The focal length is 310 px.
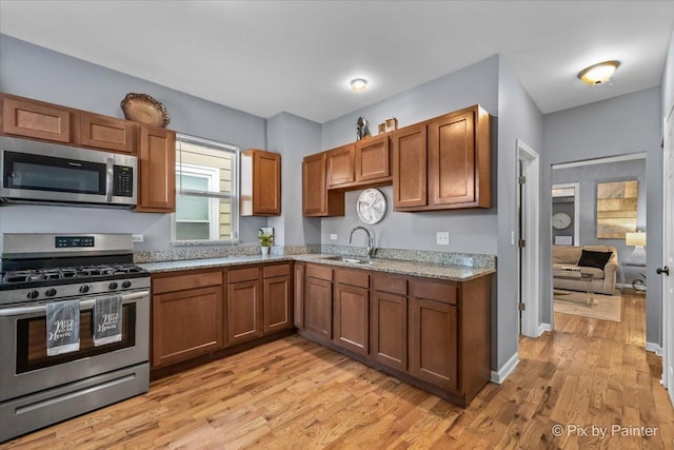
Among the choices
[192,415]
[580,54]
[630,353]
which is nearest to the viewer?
[192,415]

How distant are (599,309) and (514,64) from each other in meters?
4.12

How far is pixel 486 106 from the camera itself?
267 centimetres

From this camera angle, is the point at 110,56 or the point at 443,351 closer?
the point at 443,351

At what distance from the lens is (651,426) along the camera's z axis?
1973 mm

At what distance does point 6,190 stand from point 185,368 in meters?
1.95

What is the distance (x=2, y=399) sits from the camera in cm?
184

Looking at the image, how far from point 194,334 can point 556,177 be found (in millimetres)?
8101

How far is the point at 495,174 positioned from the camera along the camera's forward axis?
2.59 m

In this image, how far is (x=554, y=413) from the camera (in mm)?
2105

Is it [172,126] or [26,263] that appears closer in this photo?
[26,263]

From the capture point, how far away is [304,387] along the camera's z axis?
2.47 m

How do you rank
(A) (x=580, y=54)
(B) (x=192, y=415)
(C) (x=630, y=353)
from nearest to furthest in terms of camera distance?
1. (B) (x=192, y=415)
2. (A) (x=580, y=54)
3. (C) (x=630, y=353)

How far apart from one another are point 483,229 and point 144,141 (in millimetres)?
3177

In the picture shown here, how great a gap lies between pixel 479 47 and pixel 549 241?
2.53 meters

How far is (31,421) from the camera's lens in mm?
1914

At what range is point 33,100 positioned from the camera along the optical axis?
7.68ft

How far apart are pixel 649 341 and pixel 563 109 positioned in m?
2.71

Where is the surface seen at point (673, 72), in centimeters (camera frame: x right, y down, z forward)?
(238, -108, 217)

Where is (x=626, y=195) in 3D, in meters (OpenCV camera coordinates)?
(5.87, -0.60, 6.21)

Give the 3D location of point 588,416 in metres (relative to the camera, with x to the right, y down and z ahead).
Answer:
(1.70, 1.30, 2.07)

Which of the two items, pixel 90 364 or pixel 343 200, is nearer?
pixel 90 364

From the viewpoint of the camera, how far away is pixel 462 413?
6.98 feet
